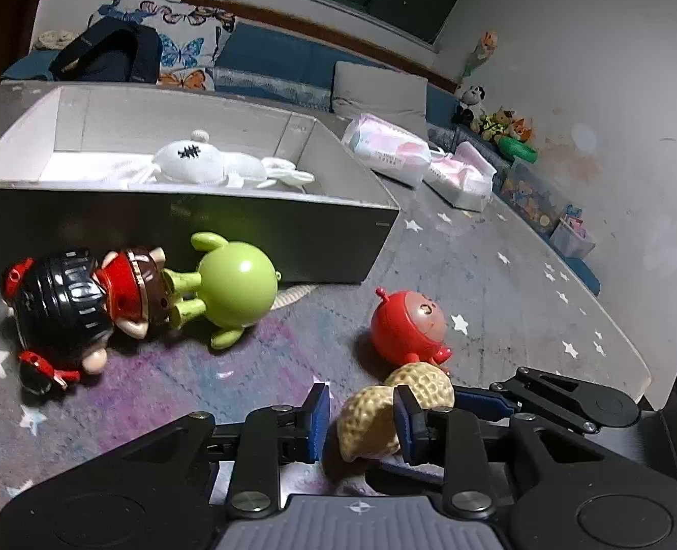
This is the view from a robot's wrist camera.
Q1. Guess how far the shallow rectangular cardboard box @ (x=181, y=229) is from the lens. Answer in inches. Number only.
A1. 7.9

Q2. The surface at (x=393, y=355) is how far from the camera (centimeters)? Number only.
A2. 23.1

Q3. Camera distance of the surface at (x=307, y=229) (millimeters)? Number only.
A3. 242

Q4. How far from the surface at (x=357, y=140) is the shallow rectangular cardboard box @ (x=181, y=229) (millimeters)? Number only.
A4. 350

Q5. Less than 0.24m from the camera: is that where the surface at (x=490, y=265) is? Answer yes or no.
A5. No

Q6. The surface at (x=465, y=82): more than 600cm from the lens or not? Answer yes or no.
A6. No

